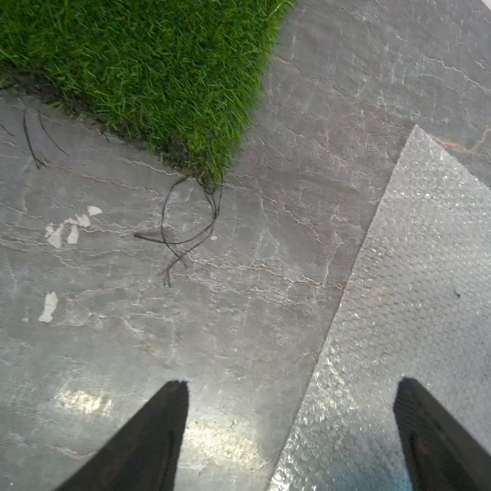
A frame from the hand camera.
Prompt: Estimate how much forward motion is left before the fingertips come level with the bubble wrap at pixel (460, 275). [cm]
Response: 20.6 cm

Prompt: Relative to the gripper, is the bubble wrap at pixel (460, 275) on the left?
Response: No

